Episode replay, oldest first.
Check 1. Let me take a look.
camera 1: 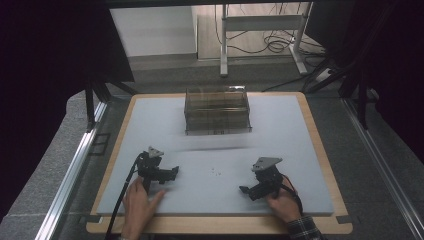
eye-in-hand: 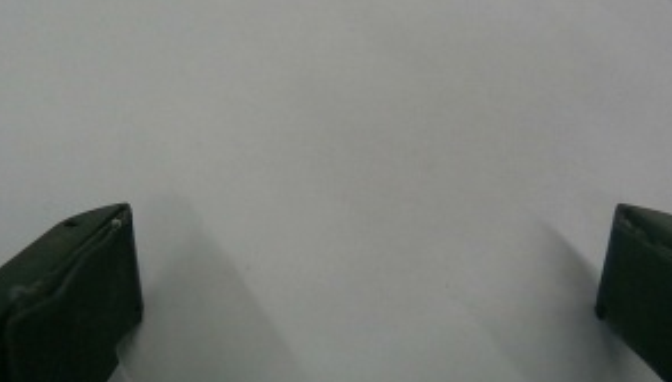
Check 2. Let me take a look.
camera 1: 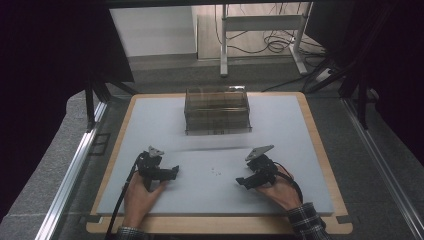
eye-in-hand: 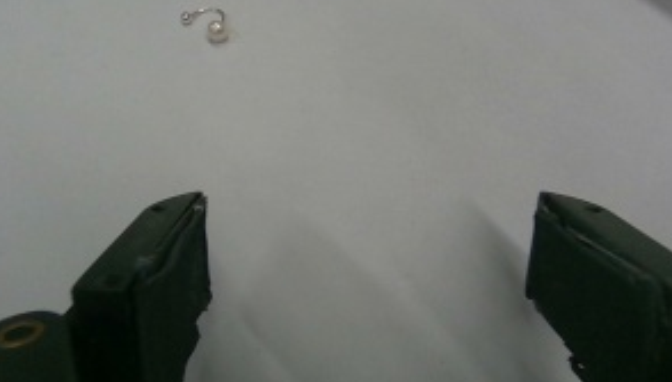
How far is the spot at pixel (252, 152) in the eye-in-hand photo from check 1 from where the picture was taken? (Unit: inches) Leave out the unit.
4.7

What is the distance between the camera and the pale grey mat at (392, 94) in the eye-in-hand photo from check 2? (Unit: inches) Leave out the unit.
5.4

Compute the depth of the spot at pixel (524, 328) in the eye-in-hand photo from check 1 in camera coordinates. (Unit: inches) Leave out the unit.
4.1

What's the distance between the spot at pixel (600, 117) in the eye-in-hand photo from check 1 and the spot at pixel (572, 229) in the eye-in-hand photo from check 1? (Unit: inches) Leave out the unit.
1.3

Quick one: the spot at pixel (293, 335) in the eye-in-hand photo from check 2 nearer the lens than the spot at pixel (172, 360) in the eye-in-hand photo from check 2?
Nope.

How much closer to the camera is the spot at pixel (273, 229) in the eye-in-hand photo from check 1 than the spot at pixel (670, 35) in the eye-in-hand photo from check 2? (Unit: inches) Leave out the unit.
1.1

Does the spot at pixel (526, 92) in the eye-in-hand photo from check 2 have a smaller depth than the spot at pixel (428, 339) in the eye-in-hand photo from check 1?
Nope.

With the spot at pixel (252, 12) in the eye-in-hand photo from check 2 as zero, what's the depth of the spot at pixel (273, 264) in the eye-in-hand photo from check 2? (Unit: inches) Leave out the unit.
-1.0

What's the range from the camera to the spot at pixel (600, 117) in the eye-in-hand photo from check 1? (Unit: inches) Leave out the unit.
5.1

